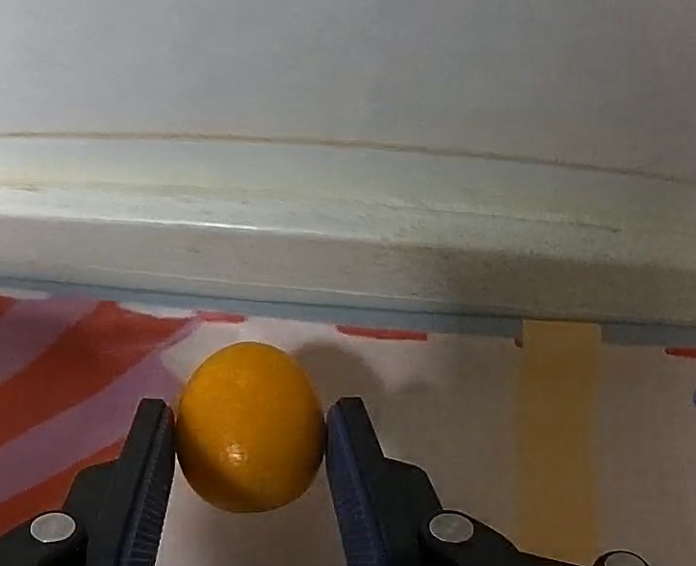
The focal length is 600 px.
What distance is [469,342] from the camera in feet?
0.572

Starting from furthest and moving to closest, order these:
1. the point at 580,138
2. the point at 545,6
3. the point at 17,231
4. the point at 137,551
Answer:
the point at 17,231 → the point at 580,138 → the point at 545,6 → the point at 137,551

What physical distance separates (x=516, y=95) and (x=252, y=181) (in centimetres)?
7.5

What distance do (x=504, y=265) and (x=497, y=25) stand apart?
65 millimetres

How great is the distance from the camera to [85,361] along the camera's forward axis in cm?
17.2

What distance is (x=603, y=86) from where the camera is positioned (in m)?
0.135

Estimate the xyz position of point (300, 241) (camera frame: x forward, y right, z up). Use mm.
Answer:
(161, -13, 11)

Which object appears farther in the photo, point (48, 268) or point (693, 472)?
point (48, 268)

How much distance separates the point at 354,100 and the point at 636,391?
12.1 cm

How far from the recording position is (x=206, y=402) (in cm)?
11.3

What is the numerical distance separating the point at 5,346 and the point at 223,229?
0.087 meters

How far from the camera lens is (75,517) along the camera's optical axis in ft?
0.247

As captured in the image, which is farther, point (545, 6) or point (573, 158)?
point (573, 158)

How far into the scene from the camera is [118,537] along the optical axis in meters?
0.073

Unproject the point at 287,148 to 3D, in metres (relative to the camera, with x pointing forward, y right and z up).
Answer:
(0.157, -0.016, 0.036)

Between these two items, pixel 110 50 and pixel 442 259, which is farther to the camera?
pixel 442 259

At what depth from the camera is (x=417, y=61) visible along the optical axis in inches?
5.32

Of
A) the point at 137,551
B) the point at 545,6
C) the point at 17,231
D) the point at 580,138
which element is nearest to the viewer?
the point at 137,551

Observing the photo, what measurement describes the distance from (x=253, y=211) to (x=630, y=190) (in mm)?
108

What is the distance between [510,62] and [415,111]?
0.090ft

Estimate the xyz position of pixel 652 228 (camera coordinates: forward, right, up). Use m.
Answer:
(0.160, 0.091, 0.015)

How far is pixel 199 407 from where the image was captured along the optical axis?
11.4 cm

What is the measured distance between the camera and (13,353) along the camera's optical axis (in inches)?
6.75
